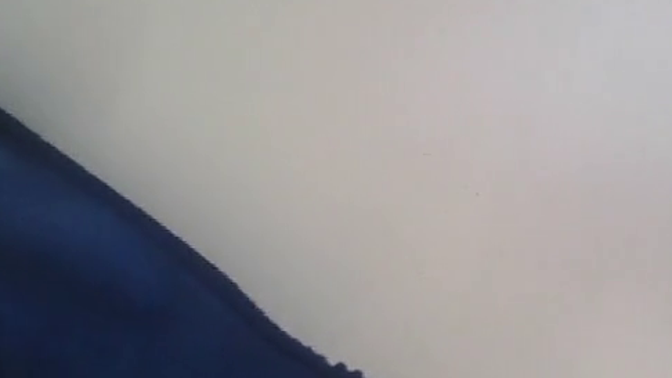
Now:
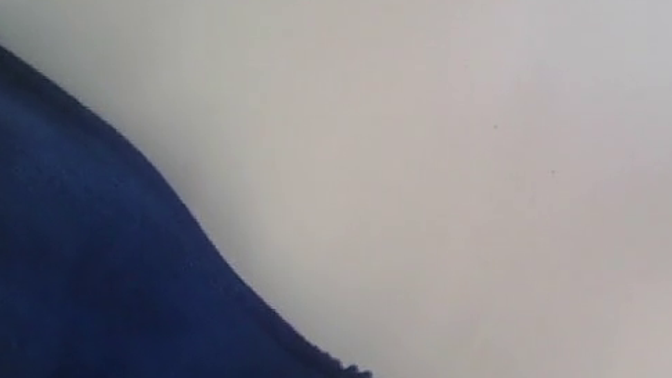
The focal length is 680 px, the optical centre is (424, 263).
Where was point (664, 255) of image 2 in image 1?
[584, 269]
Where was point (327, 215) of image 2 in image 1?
[274, 237]
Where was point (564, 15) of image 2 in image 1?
[486, 60]
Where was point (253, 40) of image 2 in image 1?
[206, 85]
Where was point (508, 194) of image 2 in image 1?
[439, 216]
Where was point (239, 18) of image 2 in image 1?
[193, 66]
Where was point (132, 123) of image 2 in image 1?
[96, 159]
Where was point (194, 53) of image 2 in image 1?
[152, 97]
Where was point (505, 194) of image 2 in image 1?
[437, 216]
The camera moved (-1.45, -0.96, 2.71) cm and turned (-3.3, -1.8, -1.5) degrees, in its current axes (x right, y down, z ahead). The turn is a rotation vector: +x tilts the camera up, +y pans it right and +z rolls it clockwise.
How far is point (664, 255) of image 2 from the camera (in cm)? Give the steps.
Match in image 1: (584, 269)
Lens distortion: small
Without the rotation = (584, 269) rotated by (3.3, 1.8, 1.5) degrees = (607, 234)
Shift in x = 607 - 664 = -57 px
Pixels from centre = 607 - 424 = 183 px
Depth = (focal length × move right - pixels from centre × move ahead) / shift = (680 × (-1.45) - 183 × 2.71) / (-57) = (-986 - 495.93) / (-57) = -1481.93 / (-57) = 26.0 cm
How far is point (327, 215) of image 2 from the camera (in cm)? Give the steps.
Match in image 1: (274, 237)
Lens distortion: small
Without the rotation = (274, 237) rotated by (3.3, 1.8, 1.5) degrees = (297, 194)
Shift in x = 297 - 327 = -30 px
Pixels from centre = 297 - 424 = -127 px
Depth = (focal length × move right - pixels from centre × move ahead) / shift = (680 × (-1.45) - (-127) × 2.71) / (-30) = (-986 - (-344.17)) / (-30) = -641.83 / (-30) = 21.4 cm
